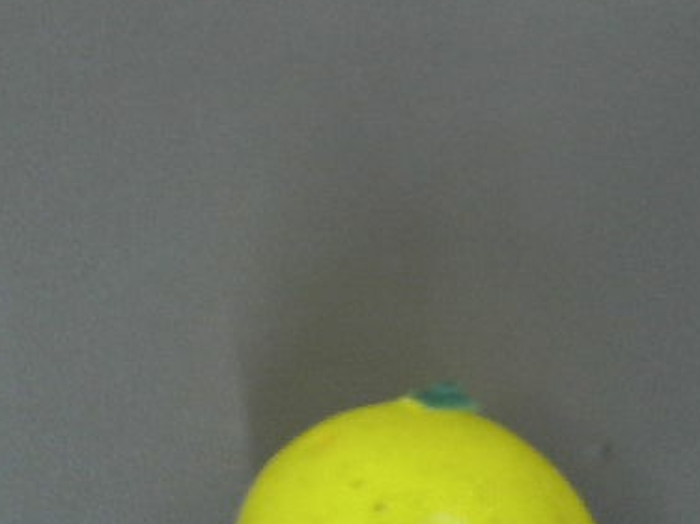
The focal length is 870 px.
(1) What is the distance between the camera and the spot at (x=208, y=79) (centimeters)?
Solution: 14.0 centimeters
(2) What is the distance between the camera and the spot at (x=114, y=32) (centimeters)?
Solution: 13.8 centimeters
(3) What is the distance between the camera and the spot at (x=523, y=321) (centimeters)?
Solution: 15.2 centimeters
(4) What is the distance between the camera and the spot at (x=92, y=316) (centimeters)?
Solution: 14.7 centimeters
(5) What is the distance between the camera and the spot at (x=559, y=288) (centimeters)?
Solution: 15.2 centimeters
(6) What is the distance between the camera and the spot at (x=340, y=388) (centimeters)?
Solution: 15.2 centimeters
